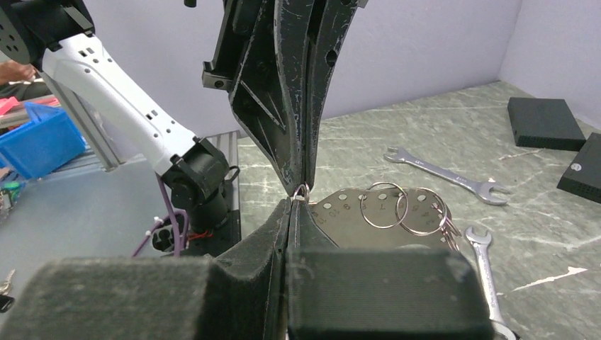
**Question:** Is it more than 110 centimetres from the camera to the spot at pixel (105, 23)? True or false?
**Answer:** false

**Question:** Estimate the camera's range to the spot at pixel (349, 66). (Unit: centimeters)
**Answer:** 71.7 centimetres

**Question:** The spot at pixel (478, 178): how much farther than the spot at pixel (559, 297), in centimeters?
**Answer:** 17.3 centimetres

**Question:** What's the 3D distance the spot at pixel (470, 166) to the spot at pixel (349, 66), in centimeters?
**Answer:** 34.7 centimetres

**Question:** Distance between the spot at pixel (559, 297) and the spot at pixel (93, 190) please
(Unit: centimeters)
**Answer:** 81.9 centimetres

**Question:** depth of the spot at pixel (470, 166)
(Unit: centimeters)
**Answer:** 55.6 centimetres

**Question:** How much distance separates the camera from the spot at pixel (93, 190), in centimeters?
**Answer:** 65.6 centimetres

